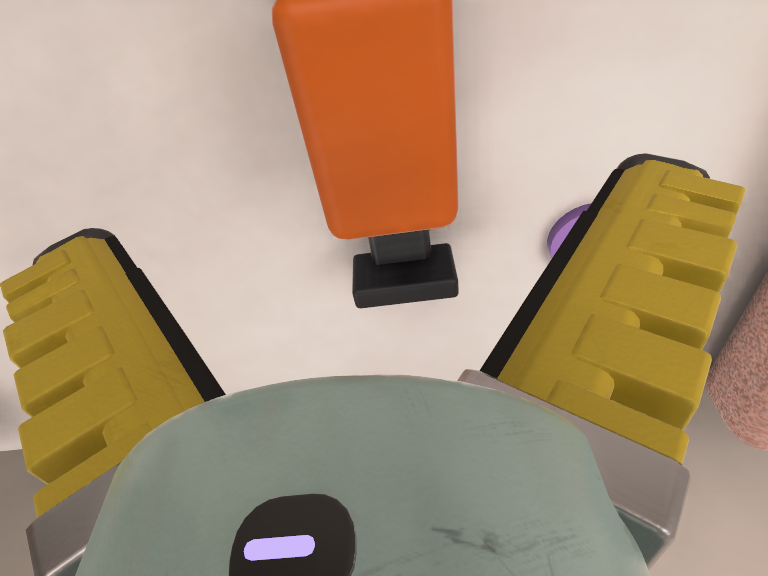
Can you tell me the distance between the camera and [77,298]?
0.293 ft

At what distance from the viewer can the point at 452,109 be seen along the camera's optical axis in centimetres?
16.0

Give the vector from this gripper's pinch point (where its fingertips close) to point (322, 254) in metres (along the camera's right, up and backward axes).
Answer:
(-0.036, 0.011, -0.193)

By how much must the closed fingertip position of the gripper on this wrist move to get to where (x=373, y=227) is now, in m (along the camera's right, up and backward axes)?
(0.001, 0.013, -0.071)

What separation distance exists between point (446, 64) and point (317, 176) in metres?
0.059

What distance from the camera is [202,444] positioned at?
0.045 metres

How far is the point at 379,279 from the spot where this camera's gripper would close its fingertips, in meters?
0.149

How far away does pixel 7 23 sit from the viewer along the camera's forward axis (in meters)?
0.211

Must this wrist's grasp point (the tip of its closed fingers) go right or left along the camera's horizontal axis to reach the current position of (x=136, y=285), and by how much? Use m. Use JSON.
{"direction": "left", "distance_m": 0.045}

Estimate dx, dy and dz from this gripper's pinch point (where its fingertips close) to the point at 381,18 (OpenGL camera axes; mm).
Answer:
(4, 67, -19)

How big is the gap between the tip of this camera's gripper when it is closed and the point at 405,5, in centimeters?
7.3

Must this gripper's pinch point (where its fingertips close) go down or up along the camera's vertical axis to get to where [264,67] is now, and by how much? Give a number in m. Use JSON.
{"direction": "up", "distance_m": 0.096}

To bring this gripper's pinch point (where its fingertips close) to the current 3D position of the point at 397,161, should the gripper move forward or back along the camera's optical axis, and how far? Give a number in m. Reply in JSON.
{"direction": "forward", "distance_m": 0.051}

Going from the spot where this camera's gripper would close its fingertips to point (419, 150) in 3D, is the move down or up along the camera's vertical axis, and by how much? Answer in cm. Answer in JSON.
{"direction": "up", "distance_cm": 3.7}

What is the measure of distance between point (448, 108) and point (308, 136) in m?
0.049

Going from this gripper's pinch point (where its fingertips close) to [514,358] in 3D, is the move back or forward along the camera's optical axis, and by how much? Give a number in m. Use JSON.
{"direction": "back", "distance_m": 0.049}

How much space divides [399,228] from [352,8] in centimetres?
8.0

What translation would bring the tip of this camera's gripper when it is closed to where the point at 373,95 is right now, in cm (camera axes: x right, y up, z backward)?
(0.1, 5.1, -3.4)

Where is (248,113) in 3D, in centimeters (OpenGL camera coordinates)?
(-7.0, 9.0, -24.3)

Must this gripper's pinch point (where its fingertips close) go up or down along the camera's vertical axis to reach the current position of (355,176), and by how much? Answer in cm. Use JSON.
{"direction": "up", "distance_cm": 3.0}
